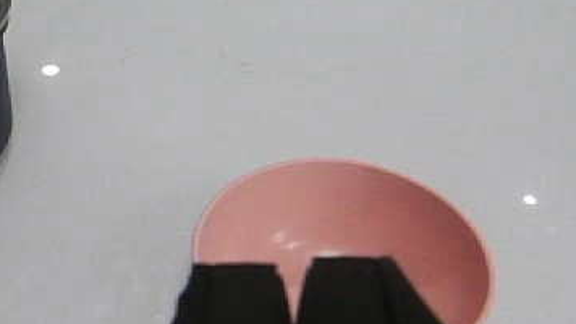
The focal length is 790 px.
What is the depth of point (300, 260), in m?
0.405
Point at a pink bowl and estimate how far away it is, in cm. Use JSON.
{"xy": [288, 213], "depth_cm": 40.8}
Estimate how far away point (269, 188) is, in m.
0.399
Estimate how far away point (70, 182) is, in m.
0.467
